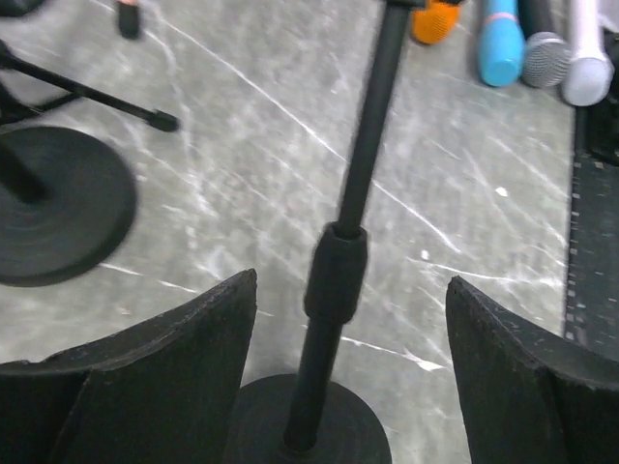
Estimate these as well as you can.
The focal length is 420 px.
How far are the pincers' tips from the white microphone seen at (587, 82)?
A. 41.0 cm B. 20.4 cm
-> A
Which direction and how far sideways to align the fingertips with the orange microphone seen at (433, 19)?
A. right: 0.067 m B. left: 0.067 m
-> A
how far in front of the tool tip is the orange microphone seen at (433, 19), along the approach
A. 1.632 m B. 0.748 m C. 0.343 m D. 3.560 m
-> C
